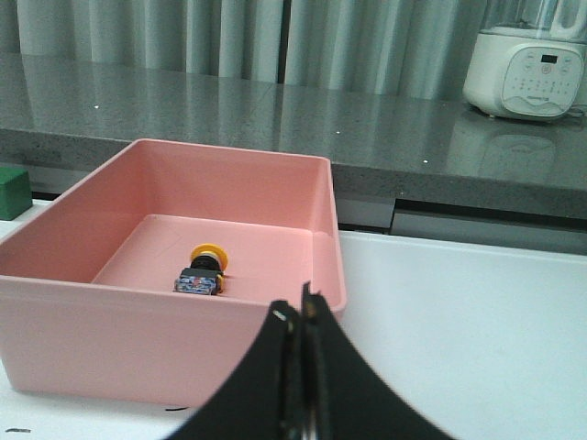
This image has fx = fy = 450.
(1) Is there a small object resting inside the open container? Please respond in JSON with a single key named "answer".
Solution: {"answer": "yes"}
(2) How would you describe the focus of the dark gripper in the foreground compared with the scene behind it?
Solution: The dark gripper in the foreground appears blurred, whereas the scene behind it is comparatively sharp.
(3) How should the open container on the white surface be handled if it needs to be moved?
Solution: It should be held securely by its sides and kept level so that its contents do not slide or tip.
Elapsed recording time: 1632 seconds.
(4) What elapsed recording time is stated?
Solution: 1632 seconds
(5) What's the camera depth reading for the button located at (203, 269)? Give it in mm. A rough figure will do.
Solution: 434
